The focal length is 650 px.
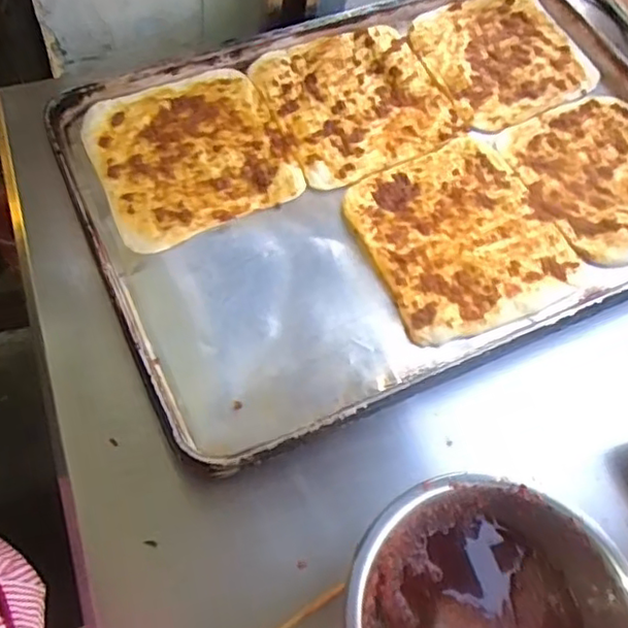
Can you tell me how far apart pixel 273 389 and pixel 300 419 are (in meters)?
0.034

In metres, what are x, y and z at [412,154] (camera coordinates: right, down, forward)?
(0.098, -0.162, 0.661)

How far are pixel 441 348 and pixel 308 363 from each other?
118mm

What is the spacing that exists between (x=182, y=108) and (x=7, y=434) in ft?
3.027

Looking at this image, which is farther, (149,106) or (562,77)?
(562,77)

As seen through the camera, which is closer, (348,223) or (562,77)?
(348,223)

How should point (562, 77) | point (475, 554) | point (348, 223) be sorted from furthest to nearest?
point (562, 77) > point (348, 223) > point (475, 554)

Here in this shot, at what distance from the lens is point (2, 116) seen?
679mm

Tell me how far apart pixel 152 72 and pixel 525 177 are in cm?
39.0

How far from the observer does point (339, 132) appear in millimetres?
665

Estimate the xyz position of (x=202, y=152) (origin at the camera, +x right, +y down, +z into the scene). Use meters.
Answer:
(-0.109, -0.158, 0.625)

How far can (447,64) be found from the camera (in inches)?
28.76

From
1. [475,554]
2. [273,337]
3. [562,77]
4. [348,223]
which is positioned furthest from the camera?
[562,77]

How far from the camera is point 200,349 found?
545 millimetres

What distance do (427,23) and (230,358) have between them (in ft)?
1.555

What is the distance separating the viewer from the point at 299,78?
27.03 inches

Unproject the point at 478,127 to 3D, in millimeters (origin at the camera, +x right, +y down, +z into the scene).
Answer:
(173, -198, 696)

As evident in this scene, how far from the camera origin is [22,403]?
130.7cm

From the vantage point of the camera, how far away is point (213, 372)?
1.773ft

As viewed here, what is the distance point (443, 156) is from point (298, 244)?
0.181 metres

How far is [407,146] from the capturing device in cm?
66.6

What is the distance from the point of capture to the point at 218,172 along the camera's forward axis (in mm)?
619

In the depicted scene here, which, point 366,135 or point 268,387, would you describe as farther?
point 366,135
